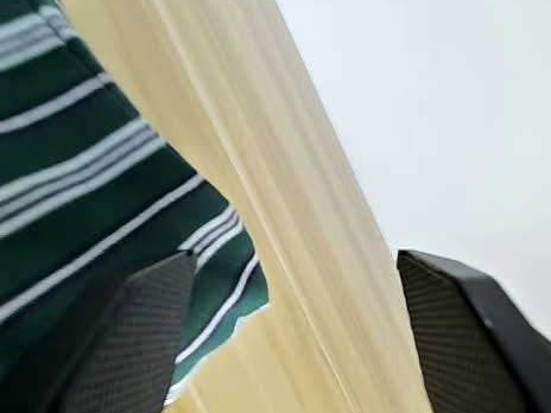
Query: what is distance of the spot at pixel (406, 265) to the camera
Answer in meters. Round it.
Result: Estimated at 0.09 m.
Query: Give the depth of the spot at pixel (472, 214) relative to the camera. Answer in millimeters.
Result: Estimated at 526 mm.
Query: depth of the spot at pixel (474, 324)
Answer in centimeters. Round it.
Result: That's 6 cm.
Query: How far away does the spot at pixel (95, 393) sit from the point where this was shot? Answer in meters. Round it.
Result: Roughly 0.06 m.
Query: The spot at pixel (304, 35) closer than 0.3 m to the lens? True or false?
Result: False
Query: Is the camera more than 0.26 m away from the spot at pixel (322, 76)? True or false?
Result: True
